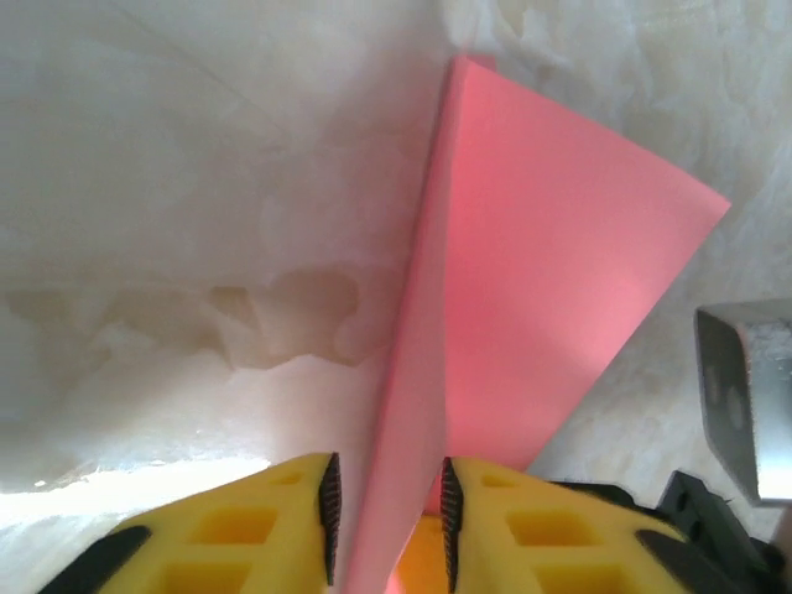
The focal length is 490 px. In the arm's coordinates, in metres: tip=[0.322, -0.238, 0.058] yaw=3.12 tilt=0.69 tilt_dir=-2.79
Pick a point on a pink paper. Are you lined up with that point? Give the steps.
Pink paper: pixel (557, 232)
Spot straight below the gripper: (291, 402)
Offset right in the picture ~ 0.094 m
Offset up in the picture ~ 0.042 m
Picture right, in the arm's axes = (cos(yaw), sin(yaw)) = (cos(3.12), sin(3.12)) = (-1.000, 0.022)
Picture up, in the arm's axes = (-sin(yaw), cos(yaw)) = (-0.022, -1.000)
Move = offset right * picture right + offset up * picture up = 0.094 * (-1.000, 0.022) + 0.042 * (-0.022, -1.000) = (-0.095, -0.040) m
Goal = tip + move = (0.322, -0.238) + (-0.095, -0.040) = (0.227, -0.278) m
Length of the move = sqrt((-0.095)**2 + (-0.040)**2) = 0.103 m
Lined up (within 0.02 m)? 0.103 >= 0.02, so no
